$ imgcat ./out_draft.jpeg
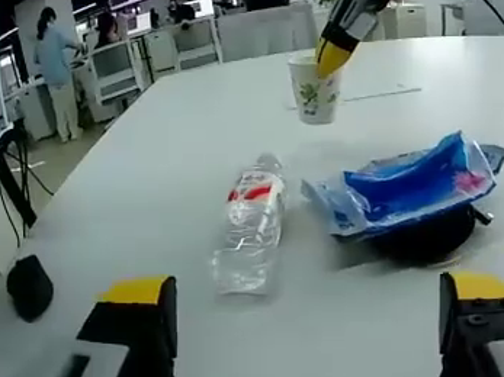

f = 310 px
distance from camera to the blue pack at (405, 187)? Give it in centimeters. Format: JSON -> {"answer_cm": 25.1}
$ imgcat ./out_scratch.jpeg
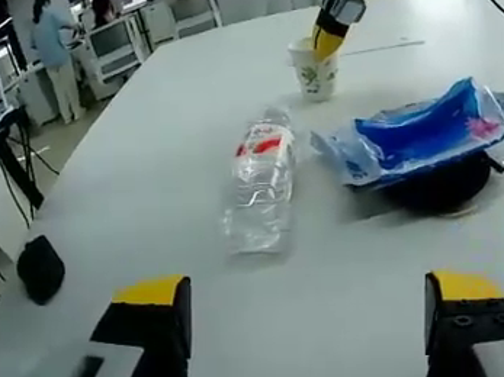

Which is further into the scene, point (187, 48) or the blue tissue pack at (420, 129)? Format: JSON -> {"answer": "point (187, 48)"}
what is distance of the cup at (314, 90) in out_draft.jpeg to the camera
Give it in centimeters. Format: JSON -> {"answer_cm": 35.8}
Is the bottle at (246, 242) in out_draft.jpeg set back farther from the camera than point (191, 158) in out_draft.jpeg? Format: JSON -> {"answer": false}
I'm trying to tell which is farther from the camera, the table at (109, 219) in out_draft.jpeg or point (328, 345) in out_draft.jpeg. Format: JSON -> {"answer": "table at (109, 219) in out_draft.jpeg"}
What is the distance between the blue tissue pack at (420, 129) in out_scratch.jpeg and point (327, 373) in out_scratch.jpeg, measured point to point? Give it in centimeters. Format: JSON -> {"answer_cm": 21.0}
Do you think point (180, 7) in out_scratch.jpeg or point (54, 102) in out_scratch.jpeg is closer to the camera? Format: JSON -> {"answer": "point (180, 7) in out_scratch.jpeg"}
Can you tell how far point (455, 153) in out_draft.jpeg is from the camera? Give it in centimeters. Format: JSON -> {"answer_cm": 24.3}
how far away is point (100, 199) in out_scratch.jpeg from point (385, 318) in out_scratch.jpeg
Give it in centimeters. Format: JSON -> {"answer_cm": 36.5}
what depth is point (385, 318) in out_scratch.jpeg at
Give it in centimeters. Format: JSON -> {"answer_cm": 18.1}
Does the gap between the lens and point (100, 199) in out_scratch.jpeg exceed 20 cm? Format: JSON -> {"answer": true}
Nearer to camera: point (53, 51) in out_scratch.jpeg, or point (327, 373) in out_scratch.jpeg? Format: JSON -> {"answer": "point (327, 373) in out_scratch.jpeg"}
